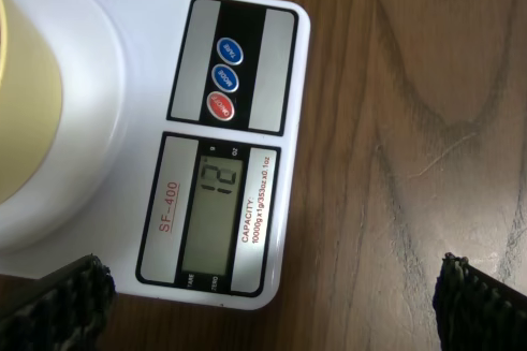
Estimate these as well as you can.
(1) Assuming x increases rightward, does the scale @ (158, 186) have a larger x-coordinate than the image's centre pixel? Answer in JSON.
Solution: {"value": "no"}
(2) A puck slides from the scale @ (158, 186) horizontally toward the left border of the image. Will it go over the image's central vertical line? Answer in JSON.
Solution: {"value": "no"}
